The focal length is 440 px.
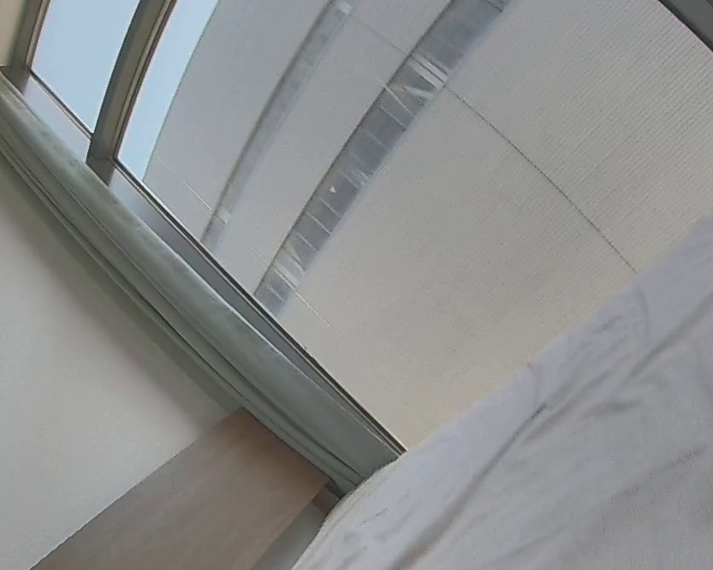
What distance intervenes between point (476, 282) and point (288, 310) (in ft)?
2.022

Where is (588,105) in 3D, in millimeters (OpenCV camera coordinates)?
(490, -418, 908)

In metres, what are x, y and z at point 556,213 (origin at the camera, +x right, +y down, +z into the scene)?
(0.450, -0.180, 0.979)

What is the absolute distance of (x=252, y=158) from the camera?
1.377 metres

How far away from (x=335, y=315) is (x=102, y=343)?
82.6 centimetres

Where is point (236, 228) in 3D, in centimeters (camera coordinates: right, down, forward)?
(-38.7, -18.9, 146.9)

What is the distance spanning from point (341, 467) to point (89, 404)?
0.819 metres

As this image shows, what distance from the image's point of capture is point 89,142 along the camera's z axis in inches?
66.99

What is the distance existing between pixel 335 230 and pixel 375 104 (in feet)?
1.153

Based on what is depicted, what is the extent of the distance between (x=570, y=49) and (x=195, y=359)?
4.523 ft

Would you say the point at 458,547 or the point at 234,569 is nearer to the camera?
the point at 458,547

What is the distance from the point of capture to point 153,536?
3.191 feet

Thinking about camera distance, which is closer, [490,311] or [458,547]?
[458,547]

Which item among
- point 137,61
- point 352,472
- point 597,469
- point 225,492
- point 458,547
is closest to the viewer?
point 597,469

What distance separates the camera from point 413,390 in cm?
125.4

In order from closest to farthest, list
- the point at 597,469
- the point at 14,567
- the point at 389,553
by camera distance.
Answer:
1. the point at 597,469
2. the point at 389,553
3. the point at 14,567

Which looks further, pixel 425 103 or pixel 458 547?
pixel 425 103

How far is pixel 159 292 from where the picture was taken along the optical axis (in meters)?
1.416

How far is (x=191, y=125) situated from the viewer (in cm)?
147.7

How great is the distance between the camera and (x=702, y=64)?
0.772 meters

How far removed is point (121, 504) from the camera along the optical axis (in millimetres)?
1002

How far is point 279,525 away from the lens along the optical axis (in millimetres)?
1155

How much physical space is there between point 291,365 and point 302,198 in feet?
1.609
